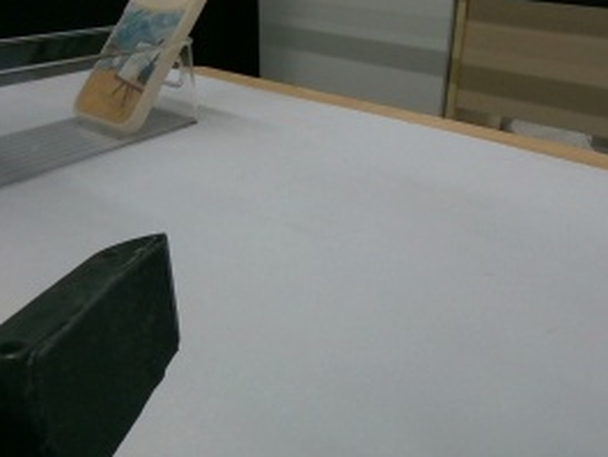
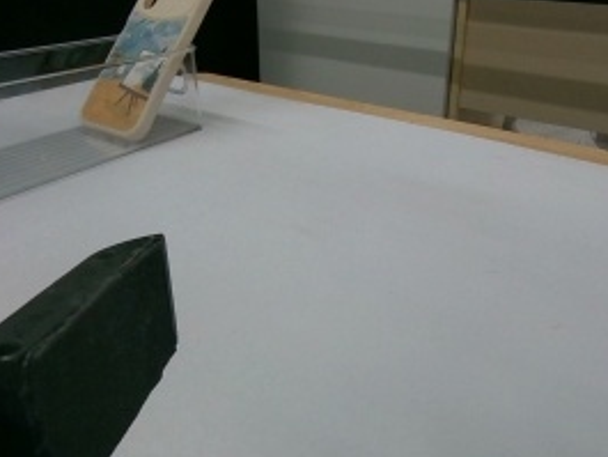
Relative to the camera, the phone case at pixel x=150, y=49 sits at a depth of 0.437 m.
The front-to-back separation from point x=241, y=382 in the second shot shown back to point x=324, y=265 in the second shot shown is 0.067 m.
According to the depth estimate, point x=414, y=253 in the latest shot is 0.276 m from the camera.
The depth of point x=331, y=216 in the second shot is 0.318 m.
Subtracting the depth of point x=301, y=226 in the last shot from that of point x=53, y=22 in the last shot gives 0.956 m.
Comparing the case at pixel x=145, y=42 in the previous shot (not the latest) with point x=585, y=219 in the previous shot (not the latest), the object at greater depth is the case at pixel x=145, y=42 in the previous shot (not the latest).
